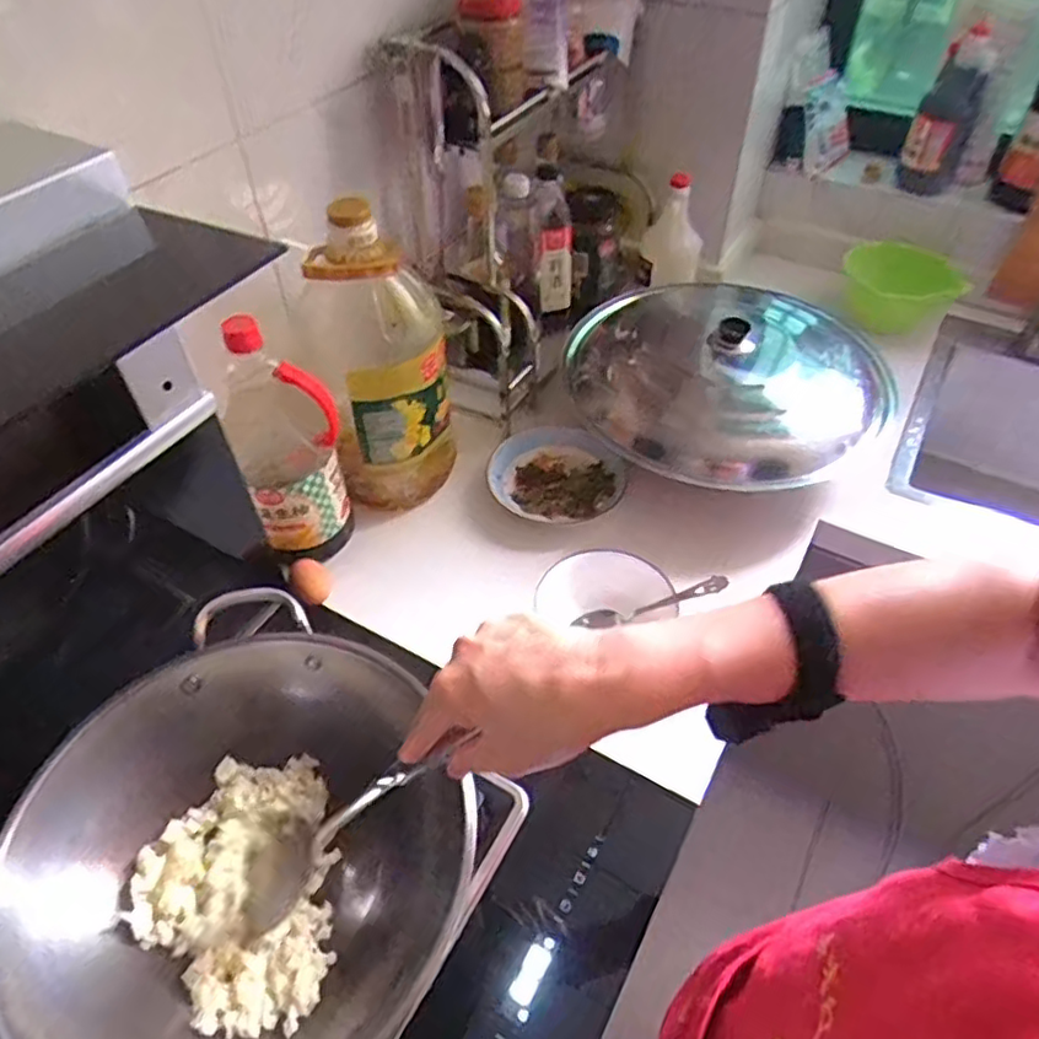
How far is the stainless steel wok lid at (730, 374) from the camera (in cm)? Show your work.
Endpoints: (566, 386), (895, 386)
Physical size ≈ 41.7 cm
Size in the image = 895 - 566 = 329 px
Focal length ≈ 730 px
Distance = focal length * physical size / size in the image = 730 * 41.7 / 329 = 92.5 cm
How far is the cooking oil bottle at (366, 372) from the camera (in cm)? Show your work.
Endpoints: (334, 200), (424, 502)
Physical size ≈ 34.3 cm
Size in the image = sqrt((424 - 334)^2 + (502 - 200)^2) = 315 px
Distance = focal length * physical size / size in the image = 730 * 34.3 / 315 = 79.5 cm
